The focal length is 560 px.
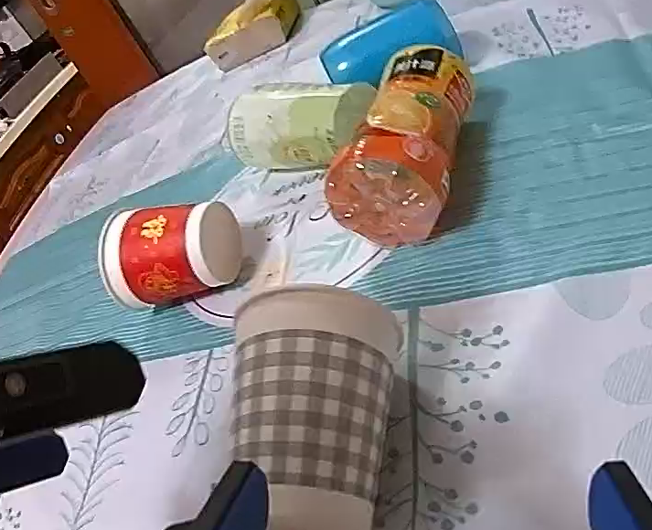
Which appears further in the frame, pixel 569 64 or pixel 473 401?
pixel 569 64

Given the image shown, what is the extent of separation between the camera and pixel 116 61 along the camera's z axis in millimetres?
891

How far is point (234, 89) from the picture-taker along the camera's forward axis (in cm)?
63.5

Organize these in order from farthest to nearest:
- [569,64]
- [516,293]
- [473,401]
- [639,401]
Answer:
[569,64]
[516,293]
[473,401]
[639,401]

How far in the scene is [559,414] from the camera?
7.74 inches

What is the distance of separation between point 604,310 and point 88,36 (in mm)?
940

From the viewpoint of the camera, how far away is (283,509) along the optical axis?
6.74 inches

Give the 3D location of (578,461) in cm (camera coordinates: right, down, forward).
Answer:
(9.1, 7.1, 18.0)

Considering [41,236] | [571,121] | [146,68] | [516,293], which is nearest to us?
[516,293]

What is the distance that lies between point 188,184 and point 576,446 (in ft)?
1.360

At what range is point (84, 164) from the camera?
743 millimetres

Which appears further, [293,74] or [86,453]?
[293,74]

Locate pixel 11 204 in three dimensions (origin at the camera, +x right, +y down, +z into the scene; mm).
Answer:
(-942, -198, 1471)

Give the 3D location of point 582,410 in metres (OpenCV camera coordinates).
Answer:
(0.097, 0.056, 0.193)

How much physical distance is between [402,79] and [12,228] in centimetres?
148.5

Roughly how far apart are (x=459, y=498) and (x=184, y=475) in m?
0.147

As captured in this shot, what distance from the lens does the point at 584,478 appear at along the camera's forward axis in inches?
6.87

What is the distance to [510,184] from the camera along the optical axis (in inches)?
11.83

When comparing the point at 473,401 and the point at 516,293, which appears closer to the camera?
the point at 473,401

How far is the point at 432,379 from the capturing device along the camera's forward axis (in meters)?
0.238

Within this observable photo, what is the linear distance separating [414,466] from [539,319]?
84 mm

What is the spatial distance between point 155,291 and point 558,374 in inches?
9.86

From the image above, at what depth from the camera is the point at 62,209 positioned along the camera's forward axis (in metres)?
0.669
